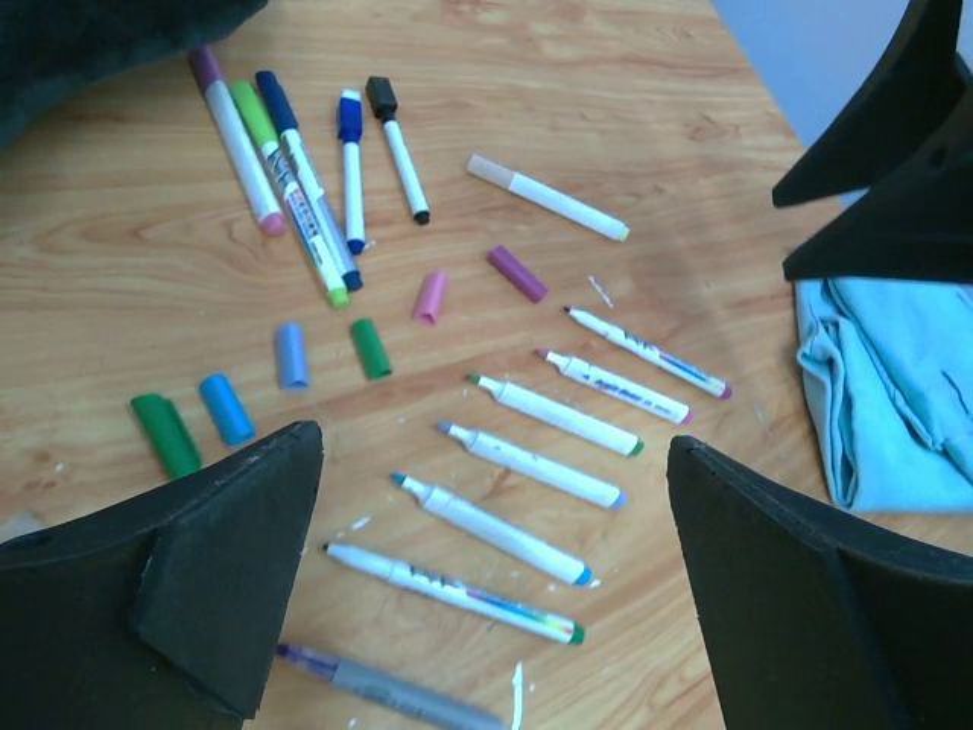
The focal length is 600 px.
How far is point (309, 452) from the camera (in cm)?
14.0
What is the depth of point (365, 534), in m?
0.266
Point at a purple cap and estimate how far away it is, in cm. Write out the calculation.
Location: (505, 262)
Edges: (493, 250), (542, 298)
Size in the image = √((542 - 493)² + (298 - 250)²) = 69 px
Physical size ≈ 4.1 cm
Depth = focal length · physical size / size in the image = 600 · 4.1 / 69 = 35.7 cm
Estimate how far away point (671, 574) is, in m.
0.329
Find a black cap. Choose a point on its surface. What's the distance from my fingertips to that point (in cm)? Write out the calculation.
Where the fingertips would meet: pixel (492, 444), depth ≈ 14.9 cm
Black cap: pixel (380, 92), depth ≈ 36.5 cm
Forward = object depth - fingertip depth = 36.5 - 14.9 = 21.6 cm
Right of the fingertips ≈ -7.0 cm
Down from the fingertips ≈ -19.0 cm
Straight-line distance = √(forward² + right² + down²) = √(21.6² + (-7.0)² + (-19.0)²) = 29.6 cm
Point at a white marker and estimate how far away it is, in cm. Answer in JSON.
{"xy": [481, 444], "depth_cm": 30.1}
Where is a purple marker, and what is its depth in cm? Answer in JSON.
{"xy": [204, 64], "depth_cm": 32.0}
